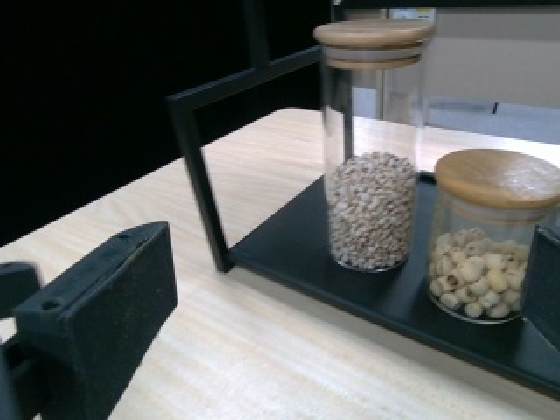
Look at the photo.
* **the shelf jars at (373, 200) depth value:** 28.0 centimeters
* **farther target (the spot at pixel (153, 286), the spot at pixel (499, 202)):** the spot at pixel (499, 202)
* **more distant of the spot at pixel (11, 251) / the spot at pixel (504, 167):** the spot at pixel (11, 251)
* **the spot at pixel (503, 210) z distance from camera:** 21.1 centimeters
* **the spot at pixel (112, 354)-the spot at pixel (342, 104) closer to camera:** the spot at pixel (112, 354)
